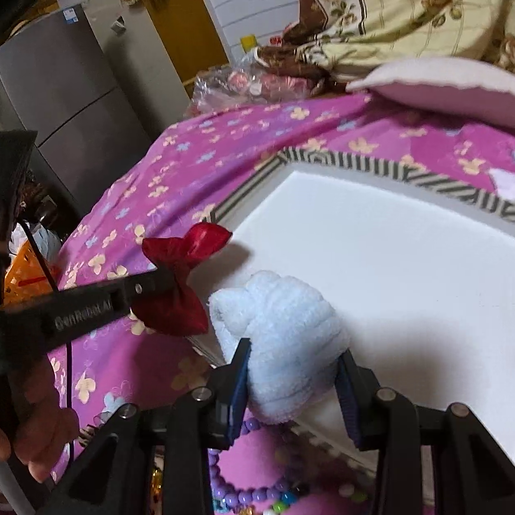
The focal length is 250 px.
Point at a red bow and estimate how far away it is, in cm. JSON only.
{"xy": [176, 313], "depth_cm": 16.8}
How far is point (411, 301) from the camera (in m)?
0.168
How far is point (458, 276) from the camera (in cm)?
16.6
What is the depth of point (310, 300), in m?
0.111
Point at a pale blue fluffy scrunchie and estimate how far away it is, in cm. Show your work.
Location: (297, 335)
Opposite edges: (250, 357), (336, 314)
Span in pixels = √((336 − 250)² + (357 − 314)²) = 96 px
Real span ≈ 4.3 cm
Distance from the camera = focal length × real span / span in pixels = 250 × 4.3 / 96 = 11.2 cm
